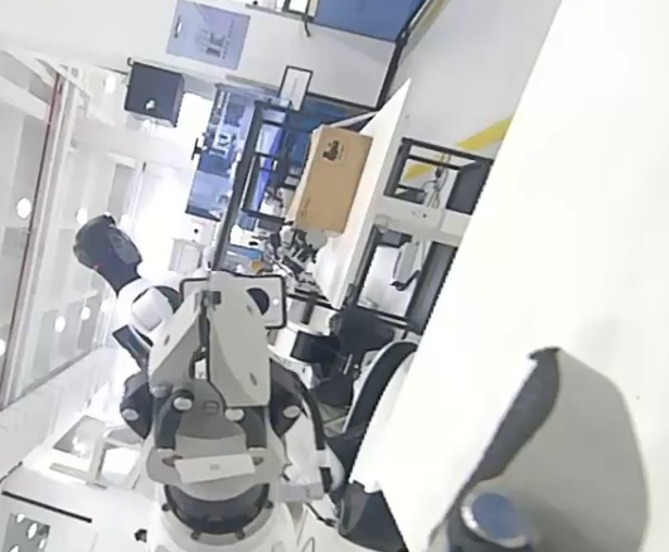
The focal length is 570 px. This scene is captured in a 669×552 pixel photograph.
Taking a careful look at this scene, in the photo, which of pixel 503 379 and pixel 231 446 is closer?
pixel 231 446

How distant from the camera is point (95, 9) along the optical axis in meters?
3.825

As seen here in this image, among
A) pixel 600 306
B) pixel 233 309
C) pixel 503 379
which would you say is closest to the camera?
pixel 233 309

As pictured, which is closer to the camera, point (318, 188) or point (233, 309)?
point (233, 309)

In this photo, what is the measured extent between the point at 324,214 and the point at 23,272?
4097mm

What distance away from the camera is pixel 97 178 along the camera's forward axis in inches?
206.88

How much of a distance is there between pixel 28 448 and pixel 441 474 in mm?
5346

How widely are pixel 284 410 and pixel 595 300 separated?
0.203 m

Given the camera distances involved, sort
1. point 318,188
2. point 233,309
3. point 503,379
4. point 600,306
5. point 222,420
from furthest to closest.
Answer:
point 318,188 → point 503,379 → point 600,306 → point 222,420 → point 233,309

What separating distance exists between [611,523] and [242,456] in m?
0.195

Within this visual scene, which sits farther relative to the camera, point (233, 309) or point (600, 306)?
point (600, 306)

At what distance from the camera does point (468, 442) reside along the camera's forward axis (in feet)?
1.485

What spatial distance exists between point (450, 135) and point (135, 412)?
11.123 ft

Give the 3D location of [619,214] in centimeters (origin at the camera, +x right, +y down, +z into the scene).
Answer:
(15.6, -3.0, 37.0)

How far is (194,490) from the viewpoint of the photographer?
0.267m

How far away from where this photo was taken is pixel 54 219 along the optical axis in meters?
4.967

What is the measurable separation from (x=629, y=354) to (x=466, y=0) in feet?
13.158

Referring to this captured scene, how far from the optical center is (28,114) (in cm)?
456.7

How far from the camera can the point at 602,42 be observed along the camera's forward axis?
18.55 inches

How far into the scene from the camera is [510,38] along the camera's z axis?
2.976 meters

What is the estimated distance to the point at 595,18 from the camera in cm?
50.2

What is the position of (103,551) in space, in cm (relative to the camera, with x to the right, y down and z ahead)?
(-204.3, 245.6, 439.8)

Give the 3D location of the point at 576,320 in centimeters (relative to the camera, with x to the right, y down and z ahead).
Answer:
(13.9, 3.1, 37.3)
